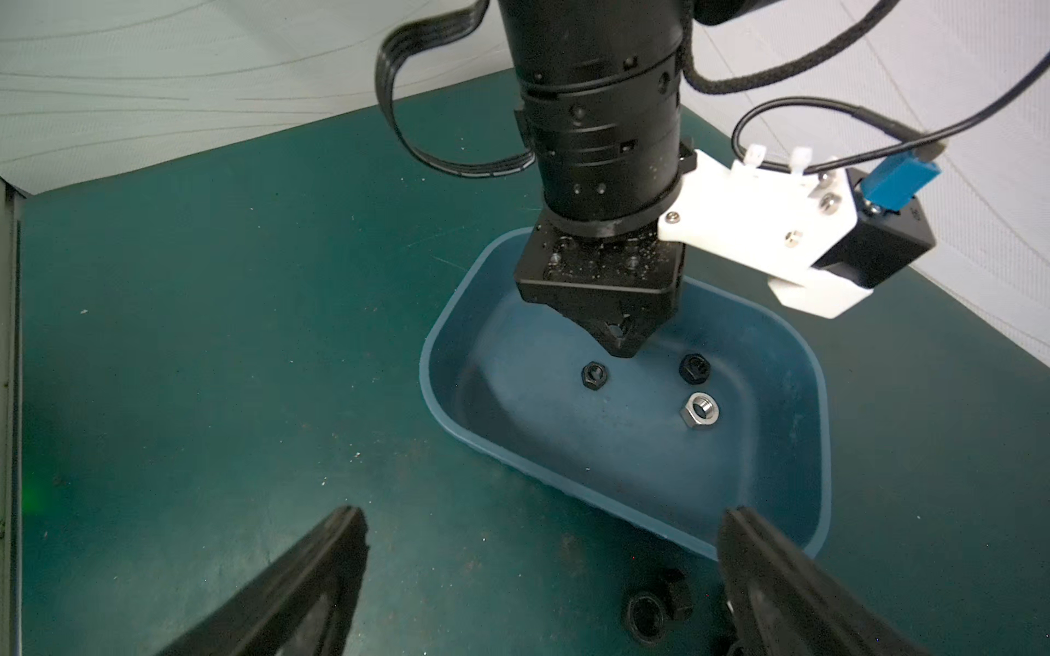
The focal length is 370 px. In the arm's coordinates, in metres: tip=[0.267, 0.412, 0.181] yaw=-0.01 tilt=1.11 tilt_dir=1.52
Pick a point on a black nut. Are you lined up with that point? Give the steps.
Black nut: at (694, 370)
Spot straight below the gripper: (509, 581)
Offset right in the image ~ 0.147 m
Offset up in the image ~ 0.139 m
Image right, in the arm's axes = (cos(yaw), sin(yaw)) = (cos(-0.01), sin(-0.01)) = (1.000, -0.010)
Image up, in the arm's axes = (-sin(yaw), cos(yaw)) = (0.010, 1.000)
Move = offset right * image right + offset up * image up = 0.147 * (1.000, -0.010) + 0.139 * (0.010, 1.000) = (0.148, 0.138) m
Target = tip + move = (0.267, 0.412) + (0.148, 0.138) = (0.415, 0.550) m
Length of the move = sqrt(0.148**2 + 0.138**2) = 0.202 m
Lined up (within 0.02 m)? 0.202 >= 0.02, so no
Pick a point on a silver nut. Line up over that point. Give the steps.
Silver nut: at (701, 408)
Spot straight below the gripper: (509, 581)
Offset right in the image ~ 0.144 m
Offset up in the image ~ 0.107 m
Image right, in the arm's axes = (cos(yaw), sin(yaw)) = (cos(-0.01), sin(-0.01)) = (1.000, -0.010)
Image up, in the arm's axes = (-sin(yaw), cos(yaw)) = (0.010, 1.000)
Move = offset right * image right + offset up * image up = 0.144 * (1.000, -0.010) + 0.107 * (0.010, 1.000) = (0.145, 0.106) m
Target = tip + move = (0.267, 0.412) + (0.145, 0.106) = (0.412, 0.518) m
Length of the move = sqrt(0.145**2 + 0.106**2) = 0.180 m
Lined up to begin with (within 0.02 m)? 0.180 >= 0.02, so no
